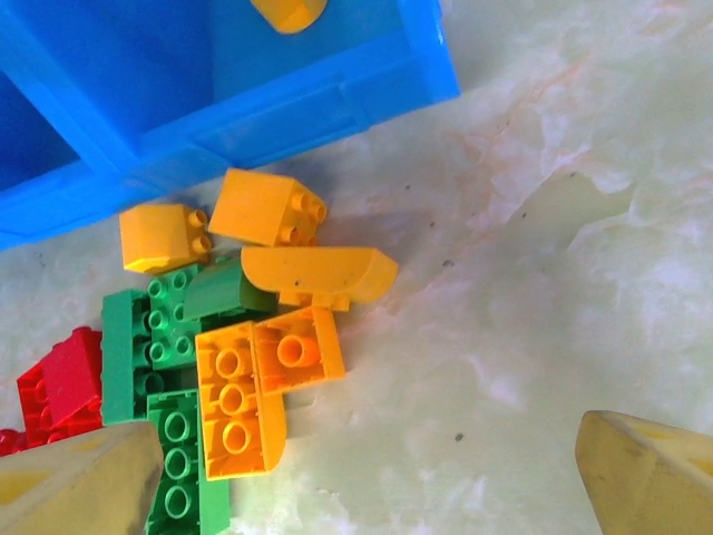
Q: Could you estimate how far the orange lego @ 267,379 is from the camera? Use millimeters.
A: 186
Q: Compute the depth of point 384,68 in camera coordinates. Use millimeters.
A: 157
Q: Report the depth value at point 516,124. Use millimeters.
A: 191
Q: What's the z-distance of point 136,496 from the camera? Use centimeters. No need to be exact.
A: 9
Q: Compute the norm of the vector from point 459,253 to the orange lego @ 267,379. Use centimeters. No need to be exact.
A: 10
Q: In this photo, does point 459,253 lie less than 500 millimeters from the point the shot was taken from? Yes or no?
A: Yes.
